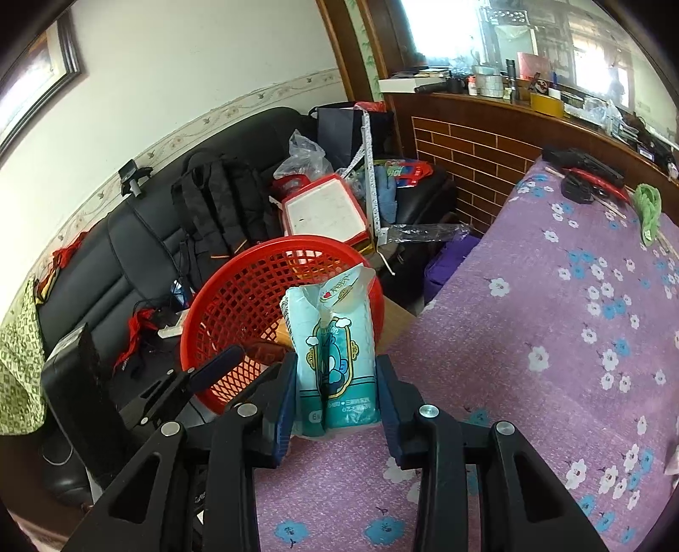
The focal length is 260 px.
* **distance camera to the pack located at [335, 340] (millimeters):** 112
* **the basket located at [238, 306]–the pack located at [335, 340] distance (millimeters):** 230
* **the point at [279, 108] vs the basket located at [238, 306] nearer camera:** basket located at [238, 306]
